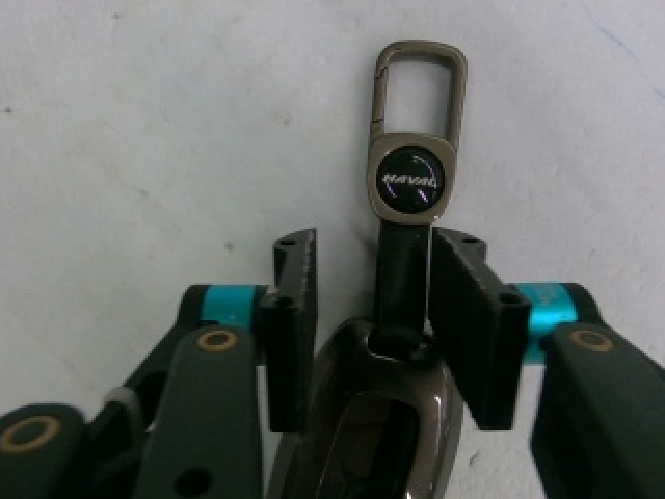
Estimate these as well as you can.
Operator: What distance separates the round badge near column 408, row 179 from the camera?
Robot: About 9.3 centimetres.
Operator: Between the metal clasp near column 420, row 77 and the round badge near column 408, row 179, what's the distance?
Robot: About 3.1 centimetres.
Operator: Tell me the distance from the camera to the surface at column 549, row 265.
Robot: About 11.2 centimetres.
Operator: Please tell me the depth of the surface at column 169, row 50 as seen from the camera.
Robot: About 11.1 centimetres.
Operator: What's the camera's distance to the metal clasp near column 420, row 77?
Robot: About 10.8 centimetres.
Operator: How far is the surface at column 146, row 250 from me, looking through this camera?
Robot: About 11.7 centimetres.
